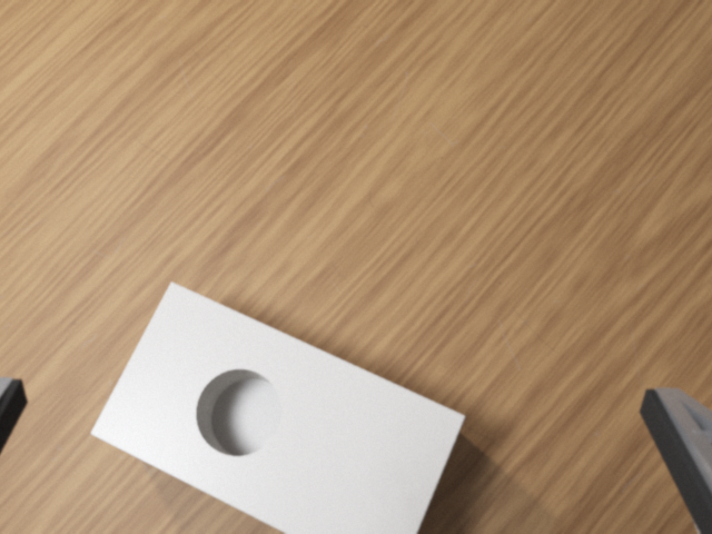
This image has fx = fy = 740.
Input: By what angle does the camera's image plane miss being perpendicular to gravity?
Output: 16 degrees.
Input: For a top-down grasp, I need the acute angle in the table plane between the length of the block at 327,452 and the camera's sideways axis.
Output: 24 degrees.
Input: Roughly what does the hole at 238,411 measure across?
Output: 3.8 cm.
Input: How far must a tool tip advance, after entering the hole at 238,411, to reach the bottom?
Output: 3.3 cm.
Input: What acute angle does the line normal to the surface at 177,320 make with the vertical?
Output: 0 degrees.
